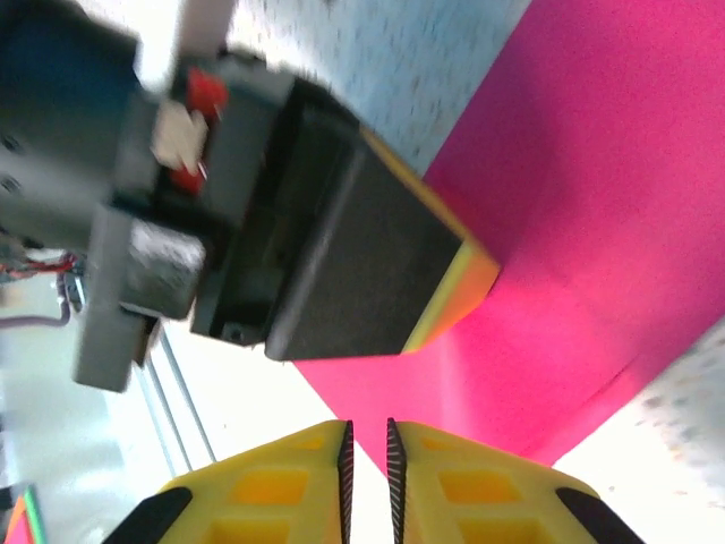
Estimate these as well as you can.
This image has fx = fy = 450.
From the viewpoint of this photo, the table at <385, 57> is 0.173 m away.
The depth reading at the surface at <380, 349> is 0.117 m.
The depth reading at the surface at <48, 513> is 0.474 m.
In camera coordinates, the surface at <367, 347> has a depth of 0.116 m.
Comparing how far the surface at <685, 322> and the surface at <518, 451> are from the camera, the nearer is the surface at <685, 322>.
